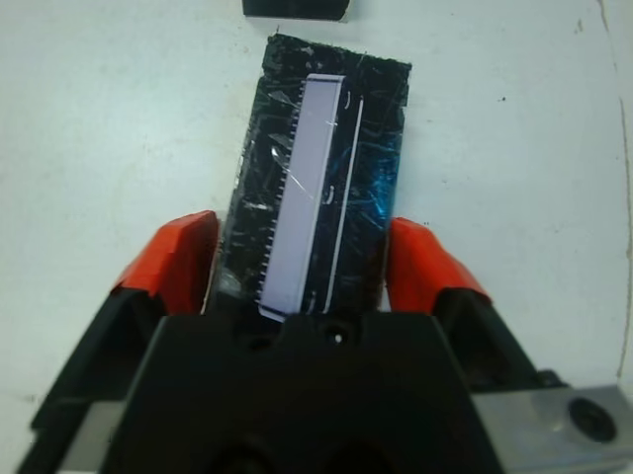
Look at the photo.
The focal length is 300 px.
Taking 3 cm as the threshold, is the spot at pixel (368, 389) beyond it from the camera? yes
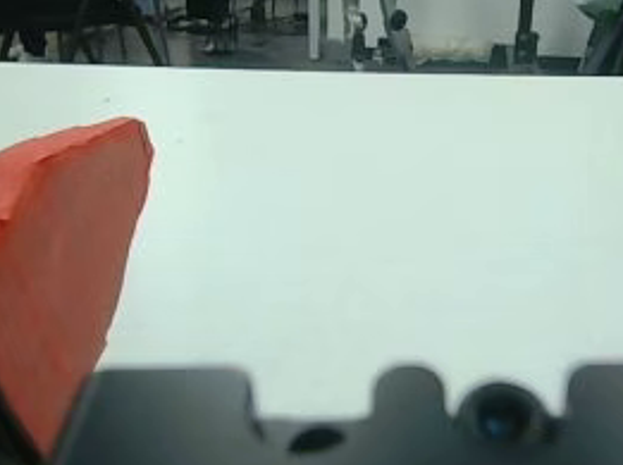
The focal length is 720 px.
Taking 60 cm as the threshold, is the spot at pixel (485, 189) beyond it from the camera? no
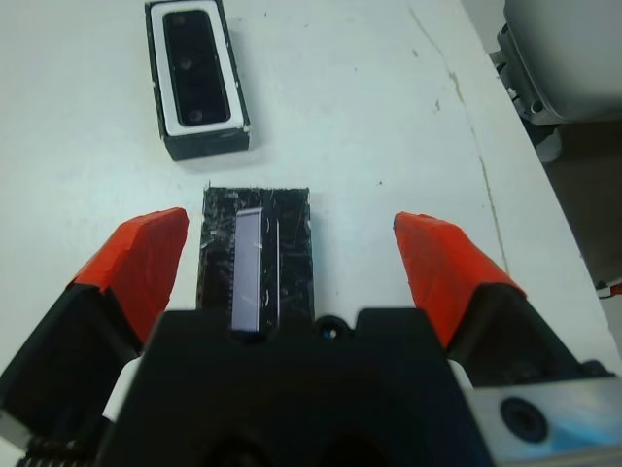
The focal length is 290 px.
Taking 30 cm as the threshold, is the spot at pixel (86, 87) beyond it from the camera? no
